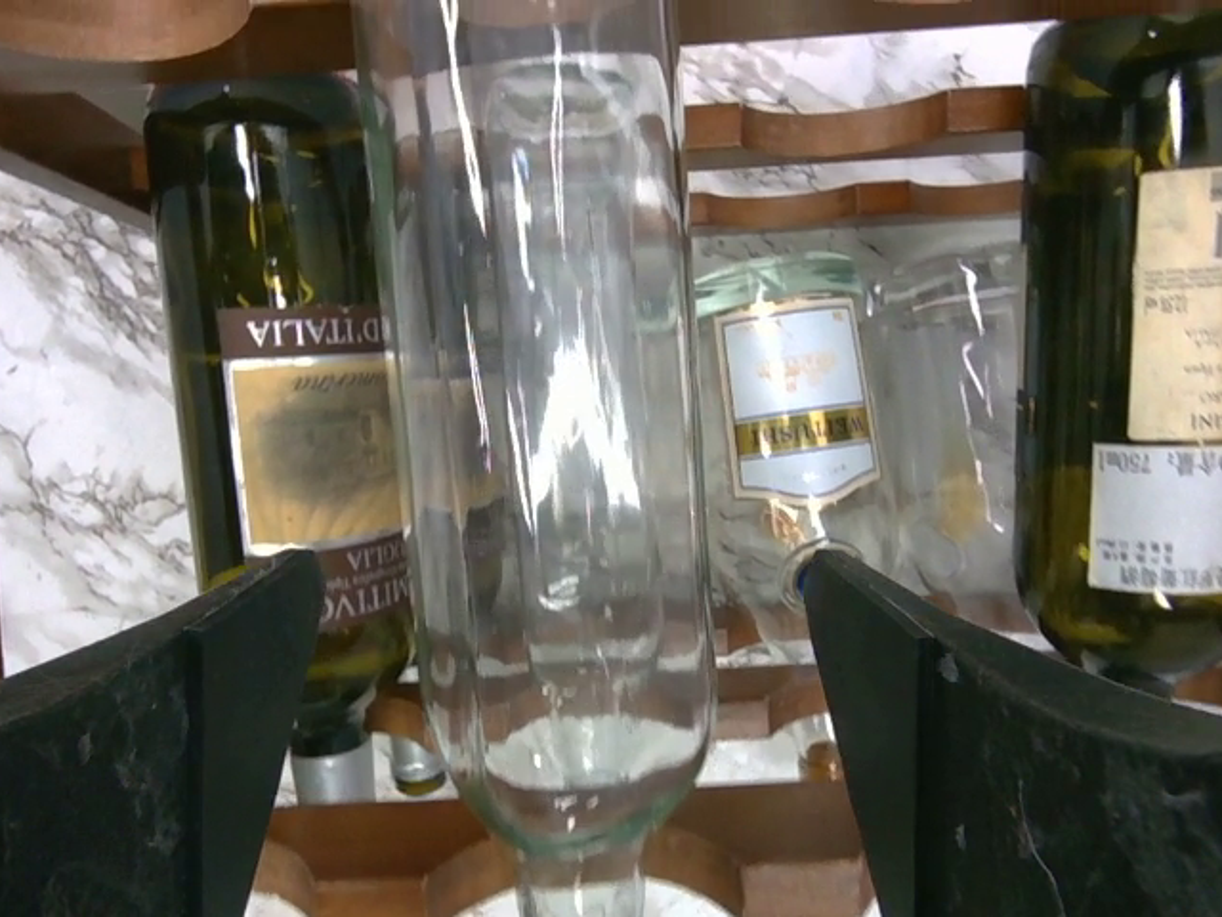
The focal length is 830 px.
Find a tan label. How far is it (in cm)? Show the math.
Location: (1217, 224)
Edge pixels: (1204, 442), (1219, 169)
Apparent span = √((1219 − 1204)² + (442 − 169)²) = 273 px
True span ≈ 7.8 cm
Depth = focal length × true span / apparent span = 830 × 7.8 / 273 = 23.7 cm
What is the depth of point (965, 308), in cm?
37.6
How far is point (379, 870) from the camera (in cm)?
18.5
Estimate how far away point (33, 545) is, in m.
0.450
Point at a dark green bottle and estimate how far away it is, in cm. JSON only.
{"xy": [1165, 94], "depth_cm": 23.6}
